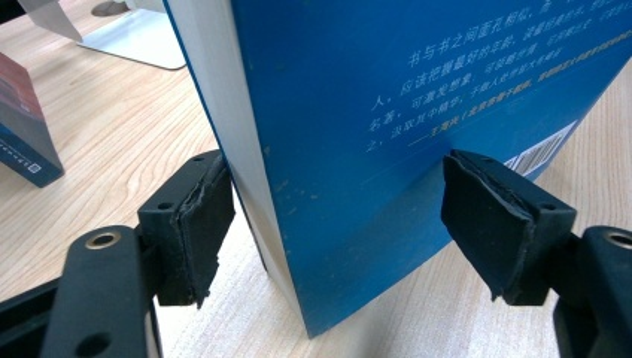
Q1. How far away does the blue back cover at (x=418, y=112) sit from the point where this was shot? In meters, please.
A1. That's 0.072 meters.

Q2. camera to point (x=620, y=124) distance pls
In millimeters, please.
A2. Depth: 209 millimeters.

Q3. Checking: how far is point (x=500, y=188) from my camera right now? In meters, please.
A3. Approximately 0.078 meters.

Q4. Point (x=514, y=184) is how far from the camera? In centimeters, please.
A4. Roughly 7.7 centimeters.

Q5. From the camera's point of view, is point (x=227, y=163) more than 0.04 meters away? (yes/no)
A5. yes

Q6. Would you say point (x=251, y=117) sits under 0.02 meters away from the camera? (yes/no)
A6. no

